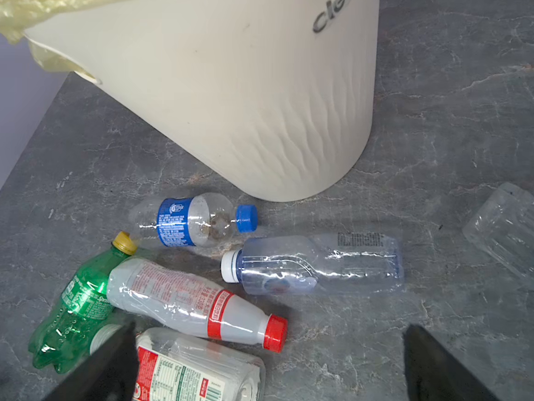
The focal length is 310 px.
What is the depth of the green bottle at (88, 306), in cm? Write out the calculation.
Physical size ≈ 5.8 cm
Opposite edges: (64, 289), (106, 318)
Apparent size = √((106 - 64)² + (318 - 289)²) = 51 px
Distance from the camera = focal length × physical size / apparent size = 310 × 5.8 / 51 = 35.3 cm
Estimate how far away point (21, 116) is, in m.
0.63
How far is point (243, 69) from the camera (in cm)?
16.8
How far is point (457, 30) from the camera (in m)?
0.40
